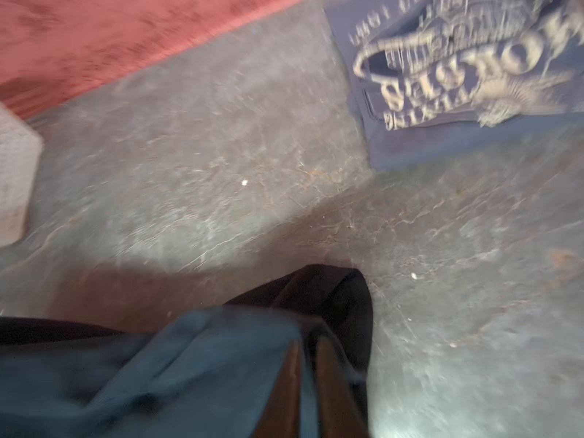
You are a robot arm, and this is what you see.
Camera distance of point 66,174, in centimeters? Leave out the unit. 45.2
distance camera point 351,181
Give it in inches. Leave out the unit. 11.6
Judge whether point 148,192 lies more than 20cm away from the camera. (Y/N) Y
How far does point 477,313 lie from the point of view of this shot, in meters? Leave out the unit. 0.223
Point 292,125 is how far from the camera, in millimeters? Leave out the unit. 340
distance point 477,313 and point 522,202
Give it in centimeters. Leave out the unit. 11.6
